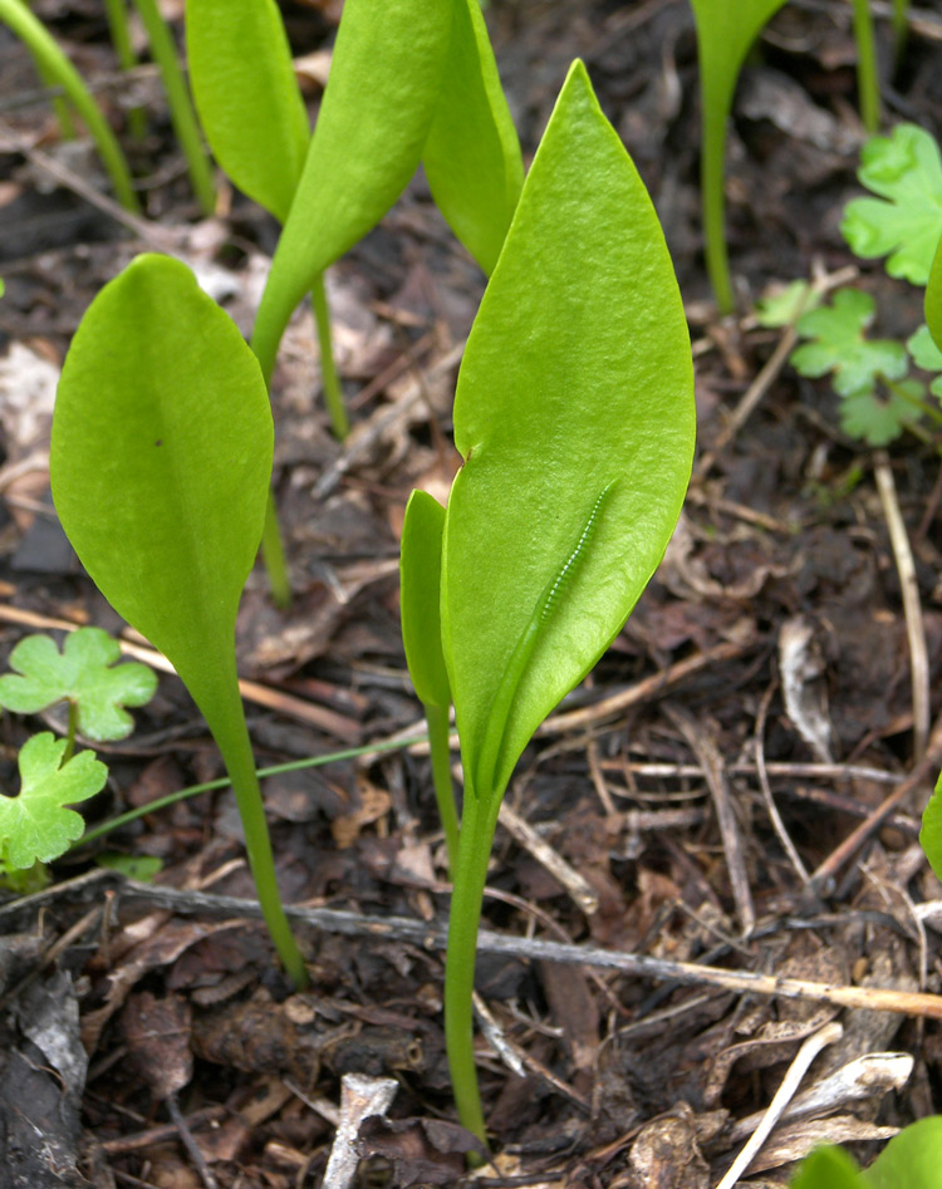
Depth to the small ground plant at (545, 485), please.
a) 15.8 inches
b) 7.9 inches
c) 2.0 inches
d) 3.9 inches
b

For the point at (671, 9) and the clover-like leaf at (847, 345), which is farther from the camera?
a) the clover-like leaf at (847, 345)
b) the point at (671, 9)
b

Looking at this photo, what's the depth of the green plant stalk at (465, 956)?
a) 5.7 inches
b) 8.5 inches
b

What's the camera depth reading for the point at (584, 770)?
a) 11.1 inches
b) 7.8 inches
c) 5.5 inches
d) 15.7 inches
a

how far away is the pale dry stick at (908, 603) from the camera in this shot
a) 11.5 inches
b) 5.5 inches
a

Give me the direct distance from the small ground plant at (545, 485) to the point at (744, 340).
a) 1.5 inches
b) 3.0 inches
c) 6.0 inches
c

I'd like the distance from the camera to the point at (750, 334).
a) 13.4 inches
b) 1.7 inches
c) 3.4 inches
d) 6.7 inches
a

